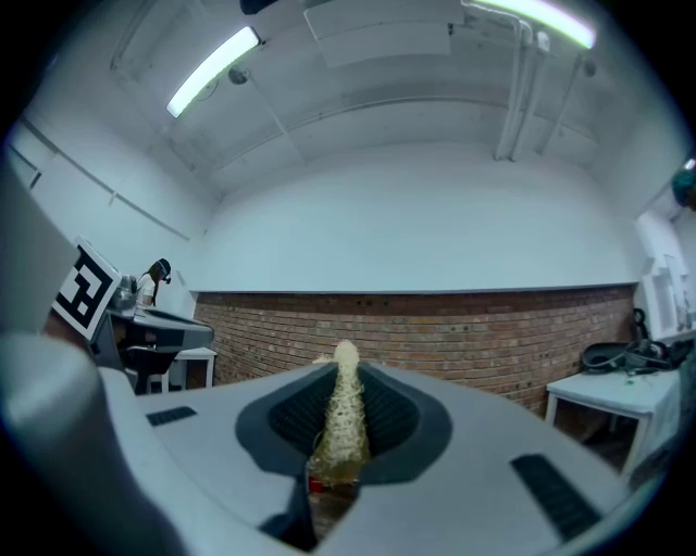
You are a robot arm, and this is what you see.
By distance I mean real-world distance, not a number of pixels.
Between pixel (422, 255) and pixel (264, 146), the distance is 2160 millimeters.
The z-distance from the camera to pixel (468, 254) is 927 millimeters.
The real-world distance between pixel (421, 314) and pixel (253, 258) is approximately 1509 millimeters.
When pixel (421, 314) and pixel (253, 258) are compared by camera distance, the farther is pixel (253, 258).
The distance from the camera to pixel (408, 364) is 946 millimeters.
